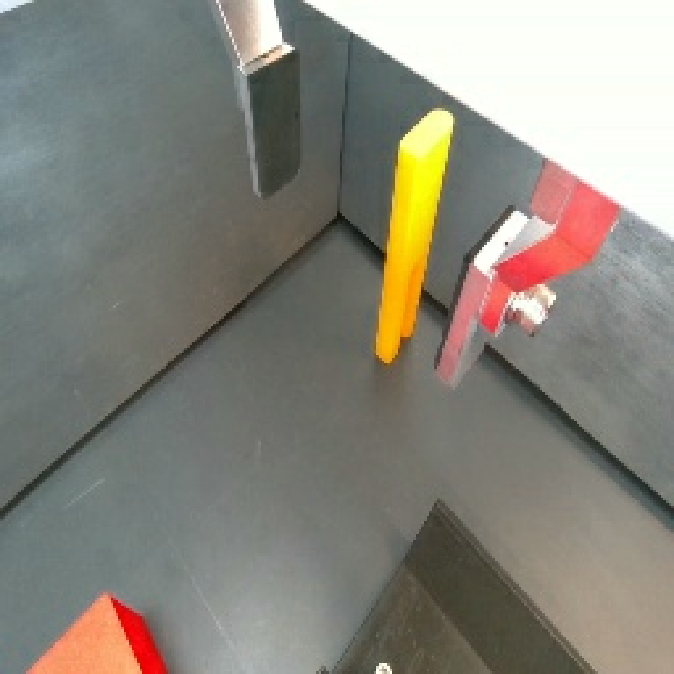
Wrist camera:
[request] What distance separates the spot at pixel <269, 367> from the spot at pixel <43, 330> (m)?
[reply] Somewhere around 0.16 meters.
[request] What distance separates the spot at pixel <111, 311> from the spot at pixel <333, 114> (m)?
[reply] Somewhere around 0.24 meters.
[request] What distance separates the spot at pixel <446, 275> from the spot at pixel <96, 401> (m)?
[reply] Somewhere around 0.29 meters.
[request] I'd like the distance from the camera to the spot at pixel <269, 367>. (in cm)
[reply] It's about 34 centimeters away.
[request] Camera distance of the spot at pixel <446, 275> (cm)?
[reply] Roughly 35 centimeters from the viewpoint.
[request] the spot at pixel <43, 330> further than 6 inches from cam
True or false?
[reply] True
